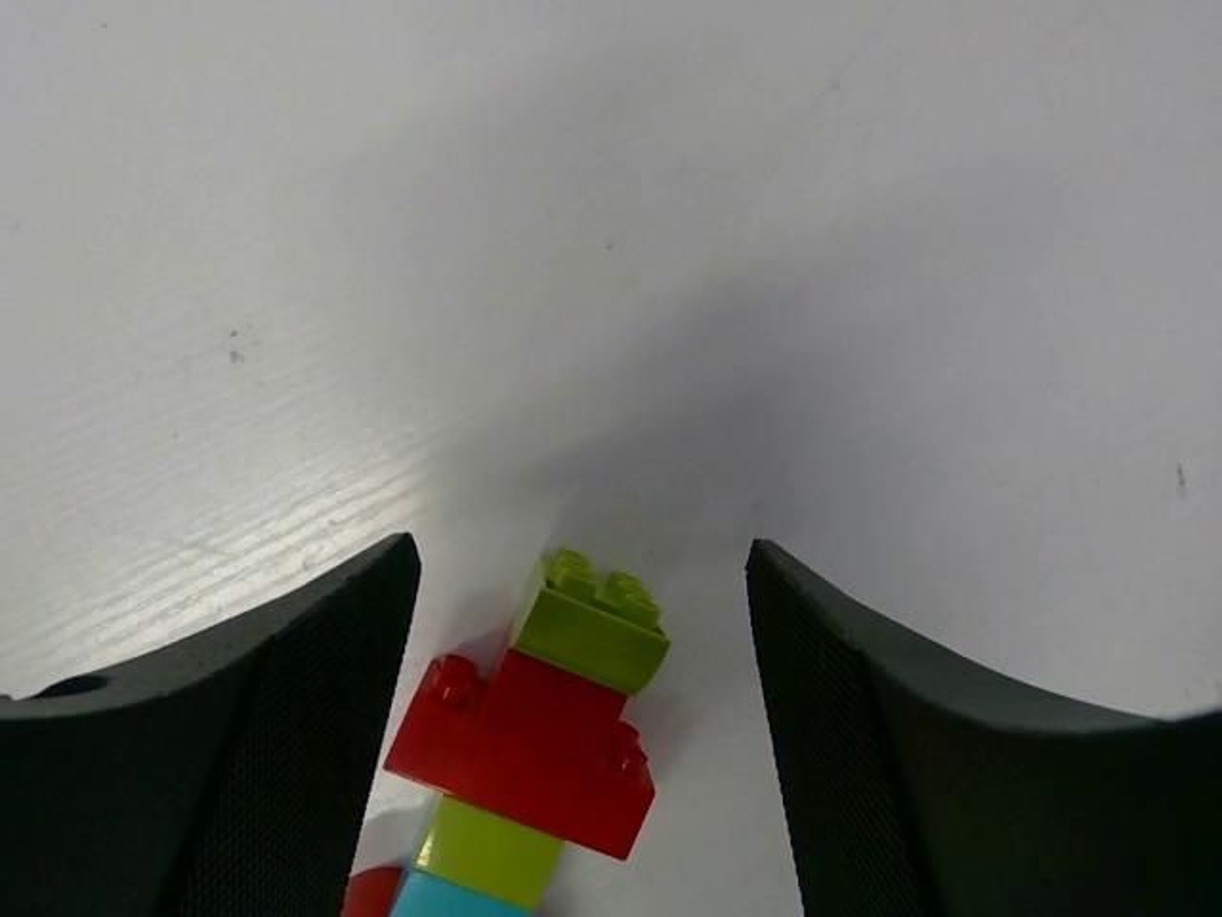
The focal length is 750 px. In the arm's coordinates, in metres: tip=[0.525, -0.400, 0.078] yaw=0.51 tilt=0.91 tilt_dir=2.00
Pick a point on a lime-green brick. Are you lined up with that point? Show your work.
Lime-green brick: at (596, 629)
Going straight down, the gripper lands at: (567, 532)
Error right in the image ≈ 0.005 m
Error up in the image ≈ -0.019 m
Image right, in the arm's axes = (cos(yaw), sin(yaw)) = (cos(0.51), sin(0.51)) = (0.873, 0.488)
Image up, in the arm's axes = (-sin(yaw), cos(yaw)) = (-0.488, 0.873)
Move = error right × image right + error up × image up = 0.005 × (0.873, 0.488) + (-0.019) × (-0.488, 0.873) = (0.014, -0.014) m
New position = tip + move = (0.525, -0.400) + (0.014, -0.014) = (0.539, -0.414) m
Distance to move = √(0.014² + (-0.014)²) = 0.01980 m
Lined up (within 0.02 m)? 0.01980 < 0.02, so yes
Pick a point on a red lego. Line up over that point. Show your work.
Red lego: at (583, 797)
Going straight down, the gripper lands at: (567, 532)
Error right in the image ≈ 0.003 m
Error up in the image ≈ -0.061 m
Image right, in the arm's axes = (cos(yaw), sin(yaw)) = (cos(0.51), sin(0.51)) = (0.873, 0.488)
Image up, in the arm's axes = (-sin(yaw), cos(yaw)) = (-0.488, 0.873)
Move = error right × image right + error up × image up = 0.003 × (0.873, 0.488) + (-0.061) × (-0.488, 0.873) = (0.032, -0.052) m
New position = tip + move = (0.525, -0.400) + (0.032, -0.052) = (0.557, -0.452) m
Distance to move = √(0.032² + (-0.052)²) = 0.061 m
Lined up before moving (within 0.02 m)? 0.061 ≥ 0.02, so no
